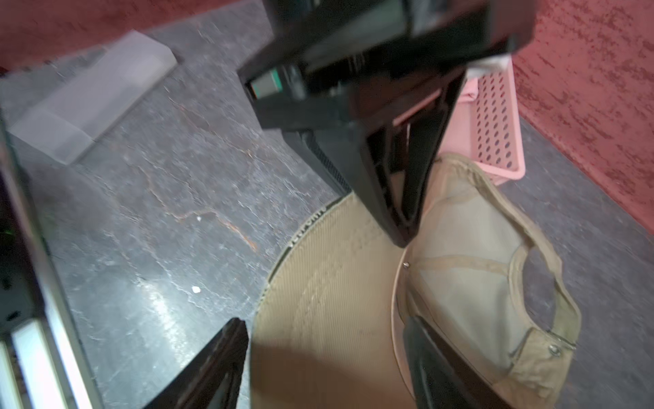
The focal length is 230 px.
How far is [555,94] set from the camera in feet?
1.327

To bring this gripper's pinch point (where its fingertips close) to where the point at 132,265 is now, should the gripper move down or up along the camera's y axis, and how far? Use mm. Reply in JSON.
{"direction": "down", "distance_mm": 21}

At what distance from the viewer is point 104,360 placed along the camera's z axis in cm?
23.4

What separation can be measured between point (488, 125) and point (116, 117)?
1.811 ft

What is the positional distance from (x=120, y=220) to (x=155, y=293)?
0.326ft

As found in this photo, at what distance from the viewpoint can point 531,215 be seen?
356mm

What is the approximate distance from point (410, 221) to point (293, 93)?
0.262ft

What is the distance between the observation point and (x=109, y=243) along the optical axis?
0.273 m

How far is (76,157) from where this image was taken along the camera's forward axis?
302 mm

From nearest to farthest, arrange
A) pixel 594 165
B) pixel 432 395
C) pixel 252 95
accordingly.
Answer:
pixel 432 395 < pixel 252 95 < pixel 594 165

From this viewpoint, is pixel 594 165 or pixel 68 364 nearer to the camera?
pixel 68 364

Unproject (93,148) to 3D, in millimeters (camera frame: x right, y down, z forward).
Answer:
(-313, -65, 312)

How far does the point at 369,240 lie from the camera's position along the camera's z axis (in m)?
0.112

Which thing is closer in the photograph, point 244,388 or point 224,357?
point 224,357

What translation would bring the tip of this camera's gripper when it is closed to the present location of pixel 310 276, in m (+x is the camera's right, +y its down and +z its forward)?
(-0.006, -0.021, 0.002)

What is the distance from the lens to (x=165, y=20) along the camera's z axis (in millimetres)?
461

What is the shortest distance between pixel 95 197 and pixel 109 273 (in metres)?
0.096

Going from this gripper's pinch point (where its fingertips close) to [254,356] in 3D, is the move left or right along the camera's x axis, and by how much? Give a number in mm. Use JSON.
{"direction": "left", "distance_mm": 27}

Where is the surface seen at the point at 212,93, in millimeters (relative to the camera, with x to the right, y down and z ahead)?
(-177, -160, 367)

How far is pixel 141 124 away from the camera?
13.11 inches

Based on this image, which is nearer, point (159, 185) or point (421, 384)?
point (421, 384)

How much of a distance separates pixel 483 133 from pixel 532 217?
0.143 meters

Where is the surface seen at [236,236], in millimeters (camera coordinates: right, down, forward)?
(-110, 42, 293)

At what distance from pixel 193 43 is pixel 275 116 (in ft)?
1.428

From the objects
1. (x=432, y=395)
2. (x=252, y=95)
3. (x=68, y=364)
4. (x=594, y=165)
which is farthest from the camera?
(x=594, y=165)

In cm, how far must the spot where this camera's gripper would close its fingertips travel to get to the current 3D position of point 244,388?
20.6

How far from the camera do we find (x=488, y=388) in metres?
0.062
